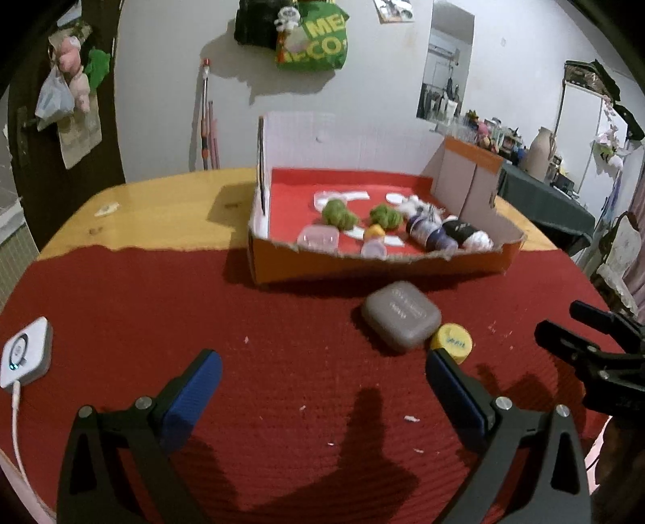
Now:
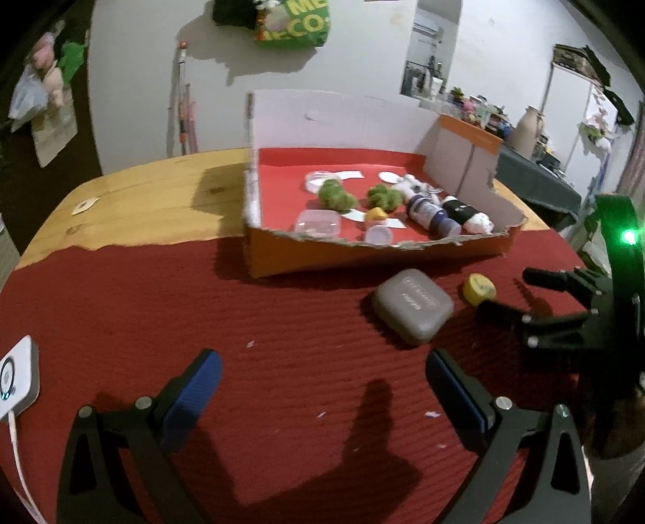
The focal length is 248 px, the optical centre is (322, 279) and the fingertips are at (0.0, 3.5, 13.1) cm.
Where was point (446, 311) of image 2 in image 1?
[433, 322]
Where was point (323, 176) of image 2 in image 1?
[330, 196]
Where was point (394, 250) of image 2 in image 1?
[382, 262]
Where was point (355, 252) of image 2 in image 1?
[346, 263]
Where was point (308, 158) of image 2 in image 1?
[318, 178]
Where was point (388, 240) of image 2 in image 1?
[381, 254]
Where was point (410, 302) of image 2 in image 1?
[396, 311]
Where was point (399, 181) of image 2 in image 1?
[403, 202]
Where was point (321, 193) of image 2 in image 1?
[325, 211]
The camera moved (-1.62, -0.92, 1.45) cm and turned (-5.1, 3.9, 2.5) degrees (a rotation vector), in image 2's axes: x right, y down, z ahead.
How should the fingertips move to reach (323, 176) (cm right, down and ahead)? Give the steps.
Same point in image 1: (330, 196)
Lens distortion: small
Corrected for the turn = (330, 196) rotated by (5.1, -3.9, -2.5) degrees = (309, 171)
Shift in x = 309 − 323 = -14 px
Pixels from centre = 309 − 322 = -13 px
Depth = (focal length × move right − pixels from centre × move ahead) ÷ shift = (248 × (-1.62) − (-13) × 1.45) ÷ (-14) = (-401.76 − (-18.85)) ÷ (-14) = -382.91 ÷ (-14) = 27.4 cm
Right of the camera ≈ 0.1 cm
Down from the camera ≈ -12.2 cm
Offset = (right, down, depth) − fingertips = (0.1, -12.2, 27.4) − (0.0, 3.5, 13.1) = (0.1, -15.7, 14.3) cm
Between the fingers? no
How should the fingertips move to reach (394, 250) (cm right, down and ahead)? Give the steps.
Same point in image 1: (382, 262)
Lens distortion: small
Corrected for the turn = (382, 262) rotated by (5.1, -3.9, -2.5) degrees = (364, 238)
Shift in x = 364 − 394 = -30 px
Pixels from centre = 364 − 322 = 42 px
Depth = (focal length × move right − pixels from centre × move ahead) ÷ shift = (248 × (-1.62) − 42 × 1.45) ÷ (-30) = (-401.76 − 60.9) ÷ (-30) = -462.66 ÷ (-30) = 15.4 cm
Right of the camera ≈ 4.6 cm
Down from the camera ≈ -1.9 cm
Offset = (right, down, depth) − fingertips = (4.6, -1.9, 15.4) − (0.0, 3.5, 13.1) = (4.6, -5.4, 2.3) cm
Between the fingers? no
